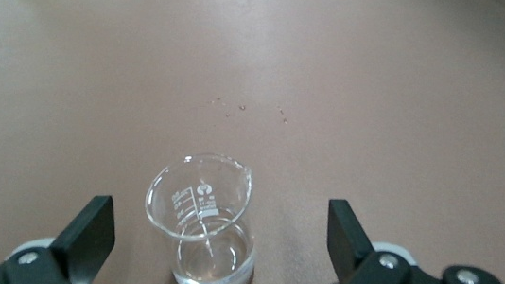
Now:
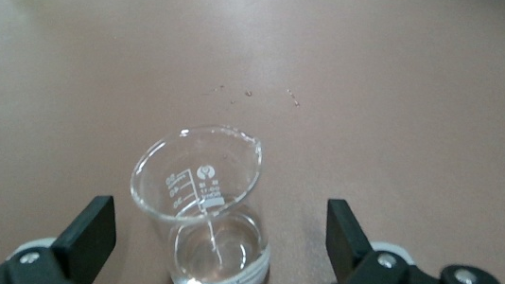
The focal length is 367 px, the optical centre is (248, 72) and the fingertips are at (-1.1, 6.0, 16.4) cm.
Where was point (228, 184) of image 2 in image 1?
[222, 199]
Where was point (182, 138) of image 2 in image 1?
[185, 163]
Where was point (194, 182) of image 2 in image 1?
[194, 197]
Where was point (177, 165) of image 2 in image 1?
[181, 184]
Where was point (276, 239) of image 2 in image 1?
[260, 243]
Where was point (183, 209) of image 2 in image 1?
[185, 217]
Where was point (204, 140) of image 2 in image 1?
[204, 165]
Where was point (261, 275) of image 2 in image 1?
[247, 274]
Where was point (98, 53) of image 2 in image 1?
[102, 57]
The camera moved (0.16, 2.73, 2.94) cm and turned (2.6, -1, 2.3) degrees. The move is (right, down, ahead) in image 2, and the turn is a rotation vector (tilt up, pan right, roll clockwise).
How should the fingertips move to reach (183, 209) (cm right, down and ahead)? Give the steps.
Same point in image 1: (185, 217)
Lens distortion: small
Without the rotation = (185, 217) rotated by (-2.6, 1, -2.3) degrees = (197, 239)
Disparity in y = 239 - 209 = 30 px
Pixels from centre = 239 - 72 = 167 px
Depth = (focal length * move down - pixels from centre * move ahead) / disparity = (367 * 2.73 - 167 * 2.94) / 30 = (1001.91 - 490.98) / 30 = 510.93 / 30 = 17.0 cm
Right of the camera = (x - centre x) * depth / focal length = (183 - 248) * 17.0 / 367 = -3.0 cm
Down from the camera = (y - centre y) * depth / focal length = (209 - 72) * 17.0 / 367 = 6.3 cm
From the fingertips = (right, down, depth) - fingertips = (-3.0, 6.3, 17.0) - (-1.1, 6.0, 16.4) = (-1.9, 0.3, 0.6) cm
Would the fingertips close on that exact spot? maybe
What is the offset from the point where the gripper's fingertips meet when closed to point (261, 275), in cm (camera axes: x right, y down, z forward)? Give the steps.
Same point in image 1: (247, 274)
Lens distortion: small
Without the rotation = (247, 274) rotated by (-2.6, 1, -2.3) degrees = (262, 296)
Disparity in y = 296 - 275 = 21 px
Pixels from centre = 296 - 72 = 224 px
Depth = (focal length * move down - pixels from centre * move ahead) / disparity = (367 * 2.73 - 224 * 2.94) / 21 = (1001.91 - 658.56) / 21 = 343.35 / 21 = 16.4 cm
Right of the camera = (x - centre x) * depth / focal length = (261 - 248) * 16.4 / 367 = 0.6 cm
Down from the camera = (y - centre y) * depth / focal length = (275 - 72) * 16.4 / 367 = 9.1 cm
From the fingertips = (right, down, depth) - fingertips = (0.6, 9.1, 16.4) - (-1.1, 6.0, 16.4) = (1.7, 3.1, 0.0) cm
Would the fingertips close on that exact spot? no
